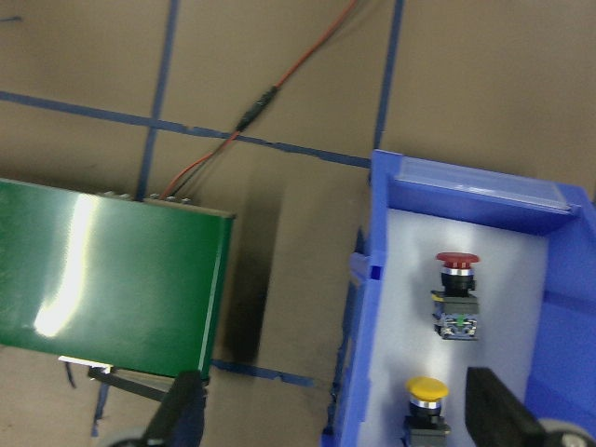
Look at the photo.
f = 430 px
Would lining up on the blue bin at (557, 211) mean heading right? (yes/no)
yes
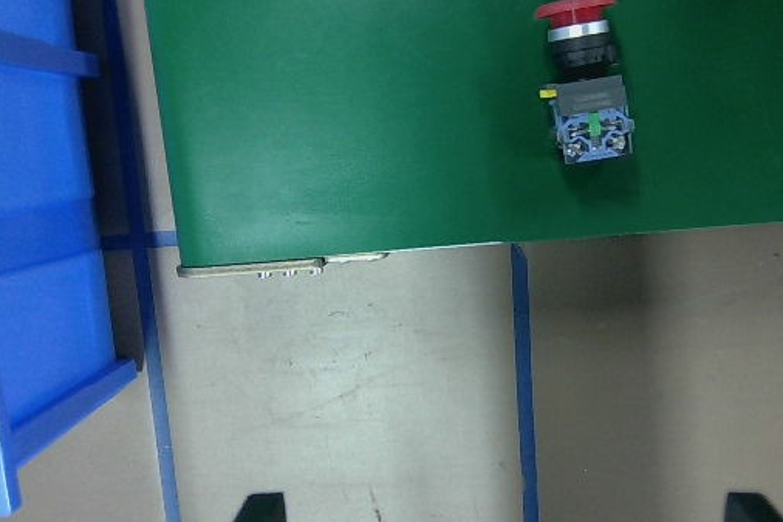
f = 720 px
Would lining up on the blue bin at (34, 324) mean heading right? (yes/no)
no
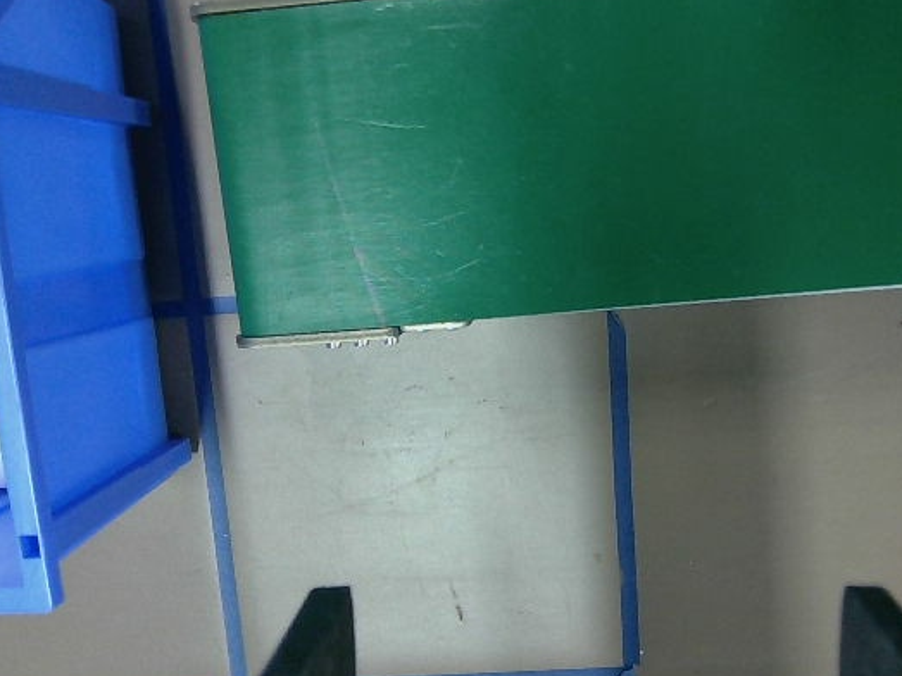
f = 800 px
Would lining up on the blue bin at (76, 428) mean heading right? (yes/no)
no
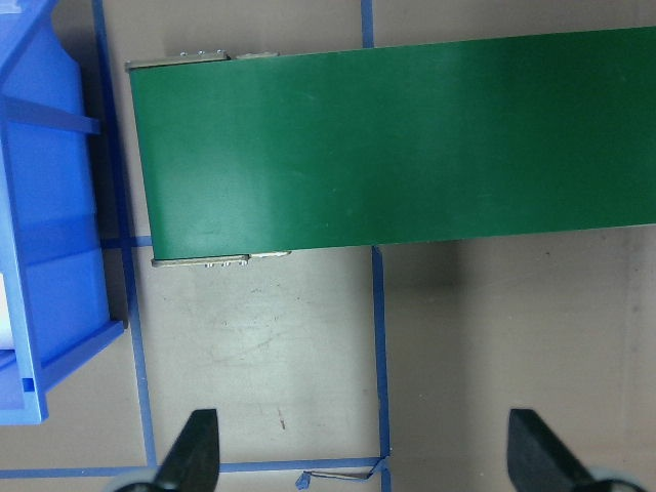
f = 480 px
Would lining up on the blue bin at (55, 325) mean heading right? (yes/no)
no
